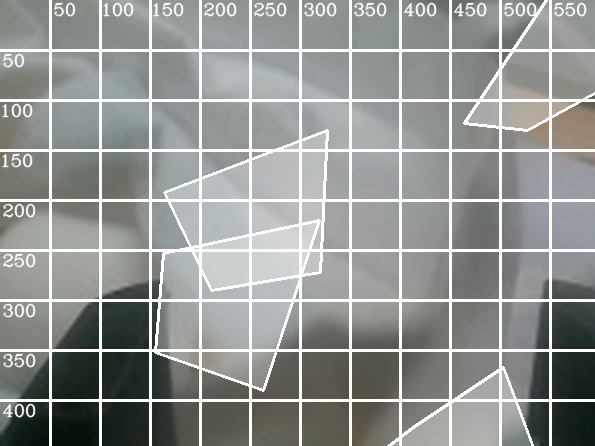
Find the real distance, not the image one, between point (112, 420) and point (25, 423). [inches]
Roughly 0.3 inches
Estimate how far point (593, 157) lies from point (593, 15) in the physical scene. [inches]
Roughly 56.0 inches
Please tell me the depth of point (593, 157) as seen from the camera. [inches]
Roughly 18.4 inches
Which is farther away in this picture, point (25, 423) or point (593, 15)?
Point (593, 15)
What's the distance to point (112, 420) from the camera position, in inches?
Roughly 2.9 inches
